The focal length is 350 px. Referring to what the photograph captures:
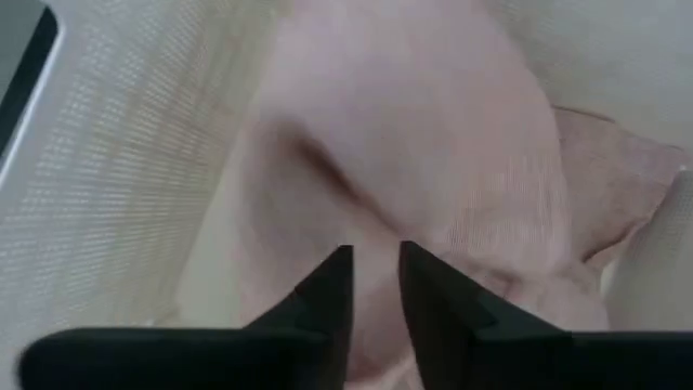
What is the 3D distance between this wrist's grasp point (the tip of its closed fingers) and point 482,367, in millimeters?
54

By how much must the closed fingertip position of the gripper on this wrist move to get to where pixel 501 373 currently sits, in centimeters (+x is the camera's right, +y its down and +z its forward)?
(1.2, 0.7, -5.8)

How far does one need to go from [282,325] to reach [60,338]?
30 millimetres

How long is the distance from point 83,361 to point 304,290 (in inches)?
1.61

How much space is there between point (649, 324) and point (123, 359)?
0.291 metres

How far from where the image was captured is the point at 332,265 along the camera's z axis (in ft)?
0.281

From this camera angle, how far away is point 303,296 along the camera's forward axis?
2.73 inches

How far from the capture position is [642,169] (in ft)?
0.737

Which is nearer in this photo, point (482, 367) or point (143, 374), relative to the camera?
point (143, 374)

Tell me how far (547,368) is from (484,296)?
0.029m

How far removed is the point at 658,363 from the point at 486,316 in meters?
0.028

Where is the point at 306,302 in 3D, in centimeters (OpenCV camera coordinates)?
(-0.8, 2.0, 6.7)

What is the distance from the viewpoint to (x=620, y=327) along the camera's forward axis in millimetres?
225

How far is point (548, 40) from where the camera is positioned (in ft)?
0.672

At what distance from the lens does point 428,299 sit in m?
0.081

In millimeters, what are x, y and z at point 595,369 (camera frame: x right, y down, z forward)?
(25, 18, 36)

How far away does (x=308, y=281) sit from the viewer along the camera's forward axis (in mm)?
77

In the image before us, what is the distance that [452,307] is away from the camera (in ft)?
0.223

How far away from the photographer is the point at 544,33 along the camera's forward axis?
20.2cm

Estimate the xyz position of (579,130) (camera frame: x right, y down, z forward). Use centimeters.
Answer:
(15.3, -4.5, 23.1)
